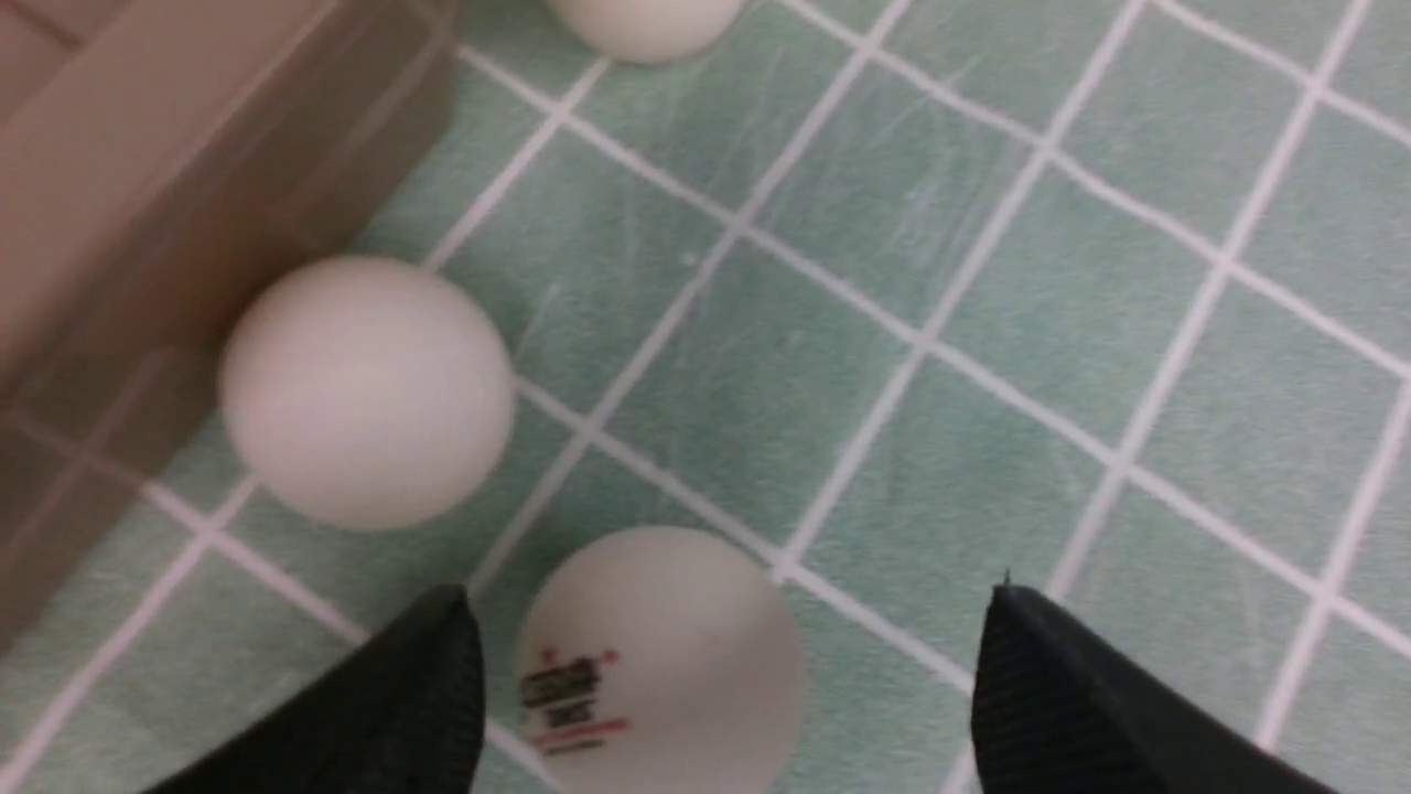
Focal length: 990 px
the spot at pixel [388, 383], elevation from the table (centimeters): 3.5
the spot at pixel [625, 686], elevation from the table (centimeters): 3.8
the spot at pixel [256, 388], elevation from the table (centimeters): 3.7
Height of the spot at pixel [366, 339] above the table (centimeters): 3.5
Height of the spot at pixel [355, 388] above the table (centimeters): 3.6
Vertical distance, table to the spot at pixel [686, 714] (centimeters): 3.7
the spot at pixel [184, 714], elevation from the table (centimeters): 0.0
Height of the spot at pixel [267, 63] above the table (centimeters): 8.9
